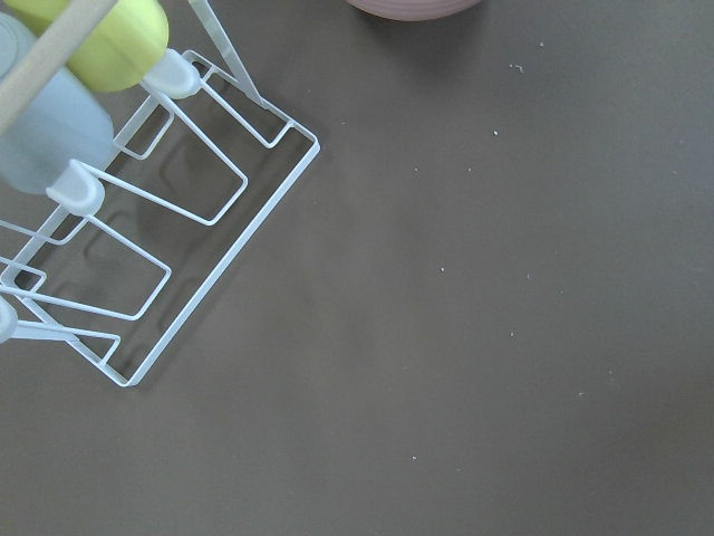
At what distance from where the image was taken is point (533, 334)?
36.2 cm

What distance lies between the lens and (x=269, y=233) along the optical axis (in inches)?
15.18

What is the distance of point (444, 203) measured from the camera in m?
0.380

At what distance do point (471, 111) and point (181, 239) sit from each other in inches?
9.36

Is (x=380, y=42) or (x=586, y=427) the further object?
(x=380, y=42)

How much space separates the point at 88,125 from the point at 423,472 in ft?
0.997

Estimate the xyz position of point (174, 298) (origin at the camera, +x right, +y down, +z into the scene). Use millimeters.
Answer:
(-135, 20, 383)

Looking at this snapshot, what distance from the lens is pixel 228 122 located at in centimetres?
40.0

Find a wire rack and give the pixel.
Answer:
(169, 223)

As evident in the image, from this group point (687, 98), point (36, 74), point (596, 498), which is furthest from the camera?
point (687, 98)

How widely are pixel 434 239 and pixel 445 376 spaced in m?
0.098

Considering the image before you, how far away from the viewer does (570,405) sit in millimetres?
354

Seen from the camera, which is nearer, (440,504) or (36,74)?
(36,74)

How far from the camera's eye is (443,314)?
1.209ft

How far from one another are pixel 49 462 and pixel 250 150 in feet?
0.886

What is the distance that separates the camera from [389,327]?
369mm

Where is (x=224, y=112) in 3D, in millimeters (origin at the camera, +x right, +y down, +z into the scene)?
(-103, -123, 401)

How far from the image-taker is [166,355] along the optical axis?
377 millimetres
